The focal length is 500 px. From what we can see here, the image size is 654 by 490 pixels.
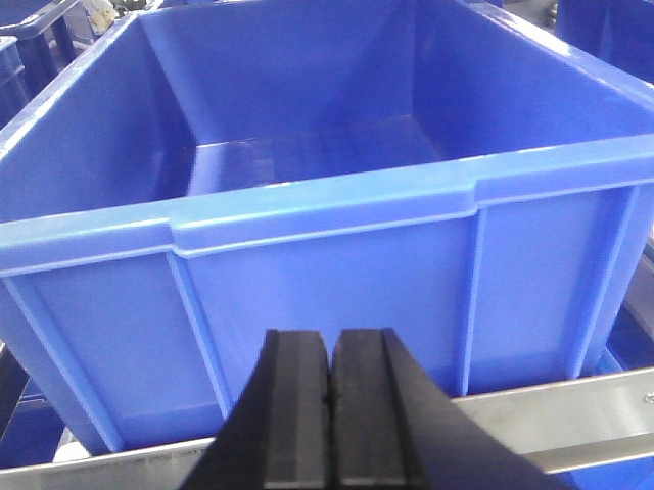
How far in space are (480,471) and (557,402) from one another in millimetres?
281

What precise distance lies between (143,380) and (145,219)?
104mm

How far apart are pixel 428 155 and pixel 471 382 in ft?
1.081

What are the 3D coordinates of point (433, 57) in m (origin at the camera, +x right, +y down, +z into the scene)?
(0.114, -0.184, 0.549)

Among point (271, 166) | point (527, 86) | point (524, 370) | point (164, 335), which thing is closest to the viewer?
point (164, 335)

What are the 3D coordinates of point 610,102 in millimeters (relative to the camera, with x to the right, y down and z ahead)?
(150, -67, 273)

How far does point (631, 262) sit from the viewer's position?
262mm

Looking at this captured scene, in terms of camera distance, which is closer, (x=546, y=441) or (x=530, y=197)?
(x=530, y=197)

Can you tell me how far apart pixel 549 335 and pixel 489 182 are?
0.406 feet

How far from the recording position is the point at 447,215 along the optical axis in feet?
0.690

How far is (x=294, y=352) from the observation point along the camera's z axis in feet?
0.336

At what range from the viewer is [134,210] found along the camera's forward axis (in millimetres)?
211

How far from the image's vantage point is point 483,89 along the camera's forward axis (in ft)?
1.409

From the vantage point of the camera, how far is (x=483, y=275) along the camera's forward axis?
0.249 m

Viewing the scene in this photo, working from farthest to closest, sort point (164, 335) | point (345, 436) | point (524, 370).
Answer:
point (524, 370), point (164, 335), point (345, 436)

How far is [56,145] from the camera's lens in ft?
1.079

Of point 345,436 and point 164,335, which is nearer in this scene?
point 345,436

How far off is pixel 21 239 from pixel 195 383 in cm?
11.5

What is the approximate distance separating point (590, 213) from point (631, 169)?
2.9 centimetres

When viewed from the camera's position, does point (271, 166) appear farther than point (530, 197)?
Yes

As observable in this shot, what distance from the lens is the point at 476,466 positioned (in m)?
0.068

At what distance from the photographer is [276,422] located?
0.081m

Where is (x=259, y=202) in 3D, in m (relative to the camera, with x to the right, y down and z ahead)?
(-0.028, -0.010, 0.207)
